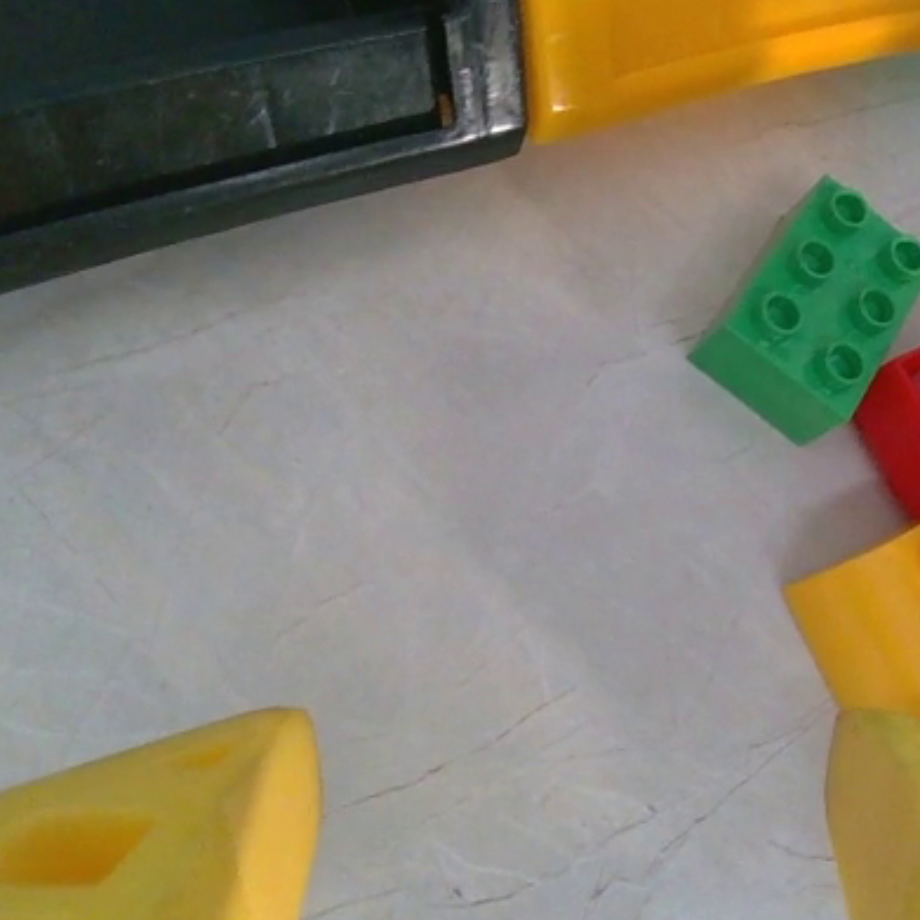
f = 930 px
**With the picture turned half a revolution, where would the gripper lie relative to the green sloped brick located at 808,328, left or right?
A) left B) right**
B

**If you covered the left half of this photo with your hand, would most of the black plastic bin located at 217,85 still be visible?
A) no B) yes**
A

